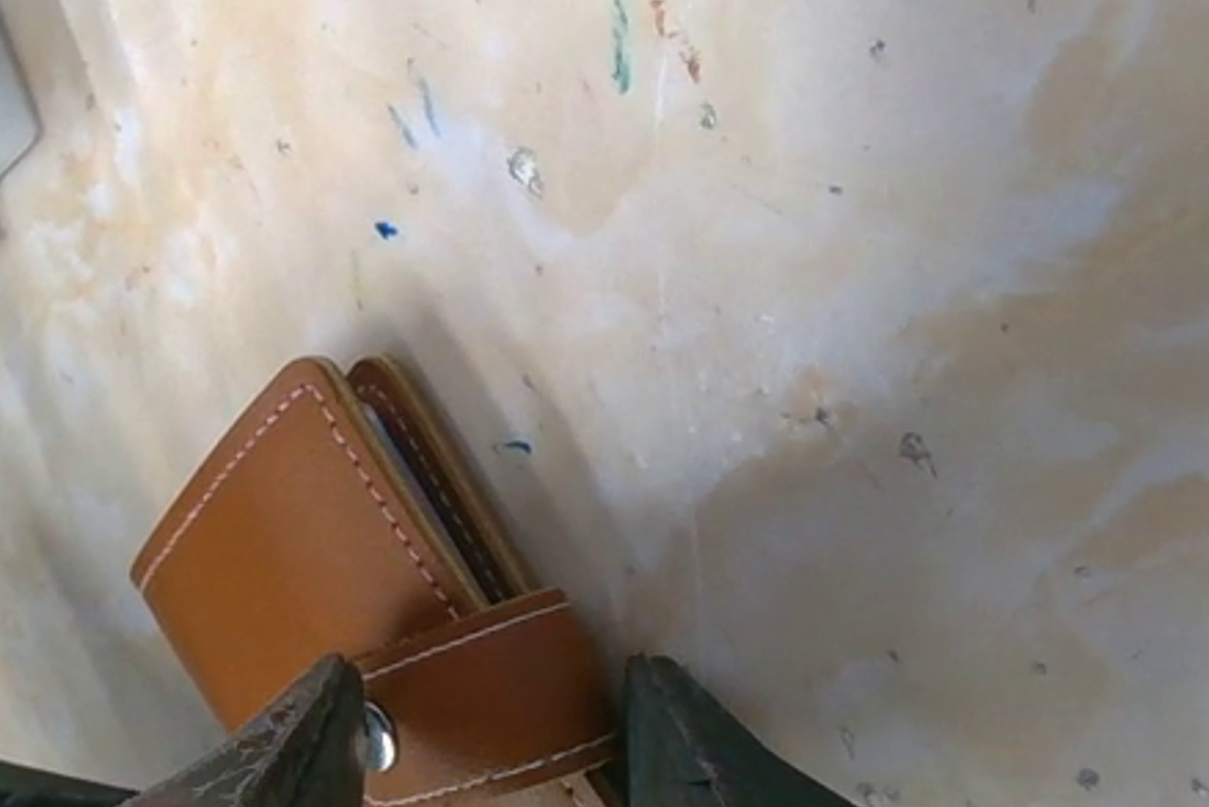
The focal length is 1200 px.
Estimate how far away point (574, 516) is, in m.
0.15
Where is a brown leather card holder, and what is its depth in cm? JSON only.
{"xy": [323, 546], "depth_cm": 16.2}
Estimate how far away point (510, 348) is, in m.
0.15
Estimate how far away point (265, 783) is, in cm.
10.0
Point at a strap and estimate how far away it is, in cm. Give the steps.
Position in the image: (486, 689)
Opposite edges: (396, 729), (602, 669)
Apparent size = sqrt((602 - 396)**2 + (729 - 669)**2) = 215 px
Physical size ~ 2.9 cm
Depth = focal length * physical size / apparent size = 1200 * 2.9 / 215 = 16.2 cm
